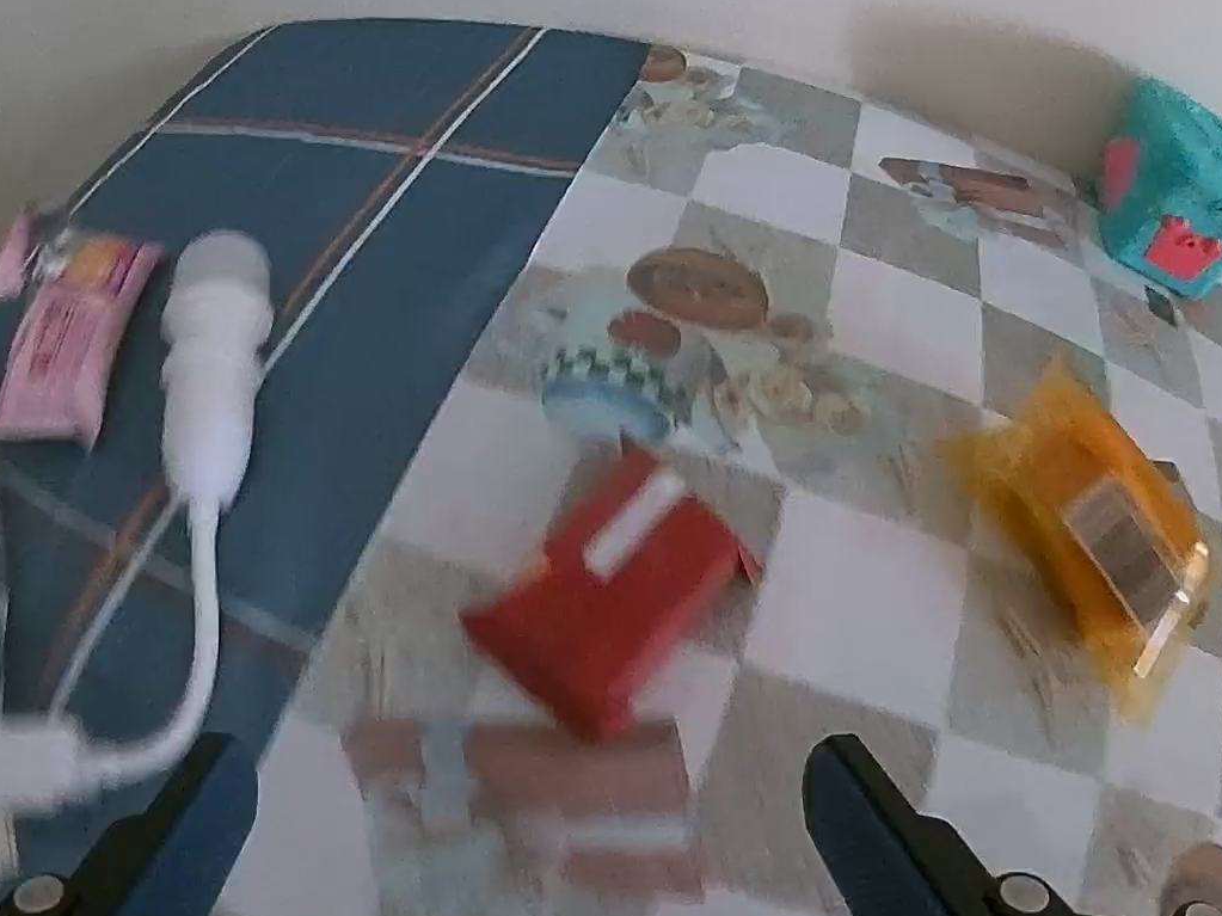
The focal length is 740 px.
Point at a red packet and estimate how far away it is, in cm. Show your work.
Position in the image: (609, 608)
Edges: (547, 534), (674, 653)
Span in pixels = sqrt((674 - 547)^2 + (653 - 534)^2) = 174 px
Physical span ≈ 4.5 cm
Depth = focal length * physical span / span in pixels = 740 * 4.5 / 174 = 19.1 cm
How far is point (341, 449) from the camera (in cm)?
23.7
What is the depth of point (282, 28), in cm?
39.7
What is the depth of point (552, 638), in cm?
17.9
